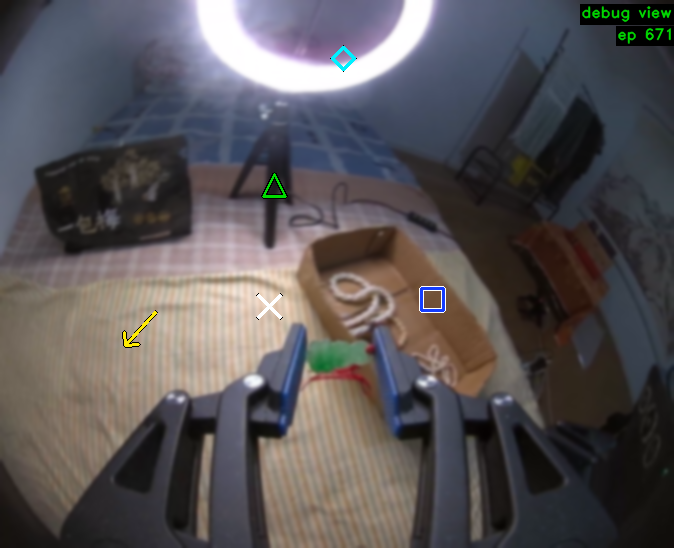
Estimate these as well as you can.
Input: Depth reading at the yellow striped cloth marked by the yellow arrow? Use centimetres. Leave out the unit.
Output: 20.8
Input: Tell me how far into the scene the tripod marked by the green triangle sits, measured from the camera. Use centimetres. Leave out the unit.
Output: 33.8
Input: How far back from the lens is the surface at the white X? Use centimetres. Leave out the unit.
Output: 30.8
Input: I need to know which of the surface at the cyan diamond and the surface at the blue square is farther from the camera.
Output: surface at the blue square
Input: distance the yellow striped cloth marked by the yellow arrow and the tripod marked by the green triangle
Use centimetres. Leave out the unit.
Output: 28.1
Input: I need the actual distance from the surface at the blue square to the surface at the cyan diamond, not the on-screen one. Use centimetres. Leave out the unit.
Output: 35.0
